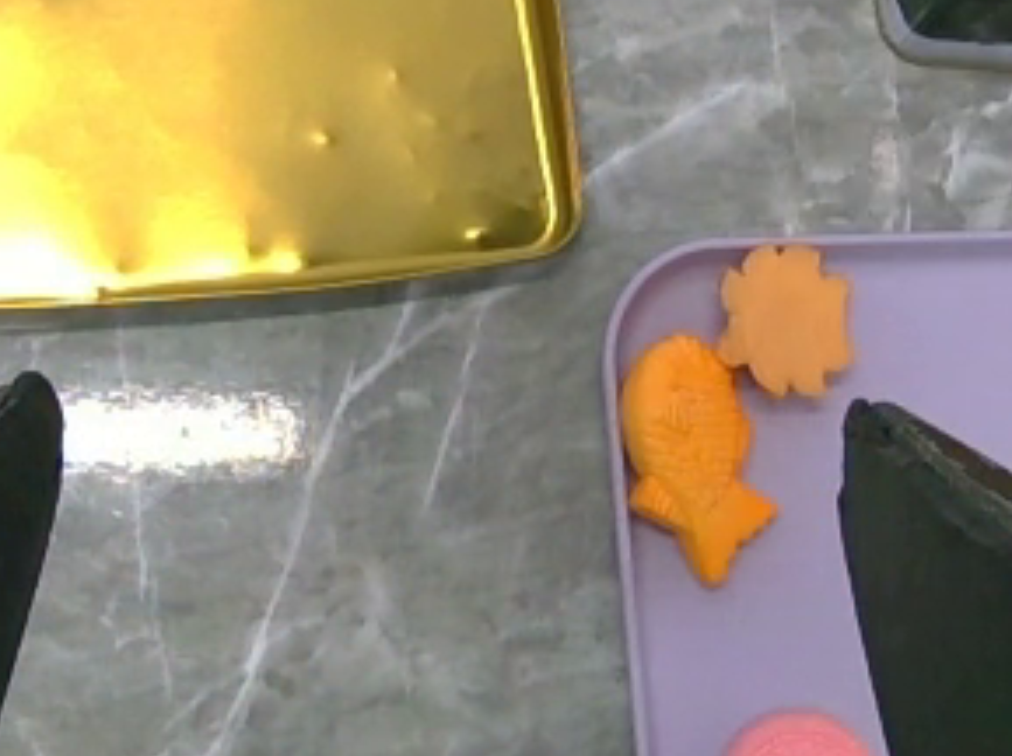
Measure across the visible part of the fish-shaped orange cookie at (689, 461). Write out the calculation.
Actual size ~ 6.3 cm
Endpoints: (656, 345), (724, 580)
Size in pixels = sqrt((724 - 656)**2 + (580 - 345)**2) = 245 px
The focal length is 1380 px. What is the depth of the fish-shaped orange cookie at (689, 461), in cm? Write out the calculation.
Distance from the camera = focal length * actual size / size in pixels = 1380 * 6.3 / 245 = 35.5 cm
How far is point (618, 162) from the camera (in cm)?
39.2
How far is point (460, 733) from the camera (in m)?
0.344
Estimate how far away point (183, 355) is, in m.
0.359
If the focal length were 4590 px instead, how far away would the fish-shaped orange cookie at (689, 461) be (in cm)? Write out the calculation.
Distance from the camera = focal length * actual size / size in pixels = 4590 * 6.3 / 245 = 118.0 cm
